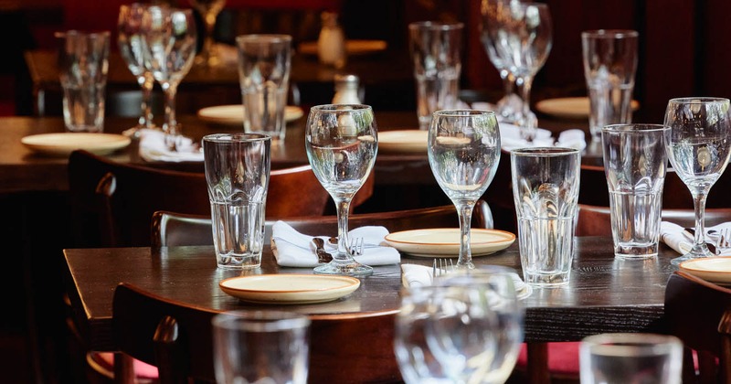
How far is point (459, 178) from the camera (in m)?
2.461
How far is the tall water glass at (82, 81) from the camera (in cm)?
375.2
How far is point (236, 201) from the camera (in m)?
2.539
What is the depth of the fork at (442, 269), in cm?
248.6
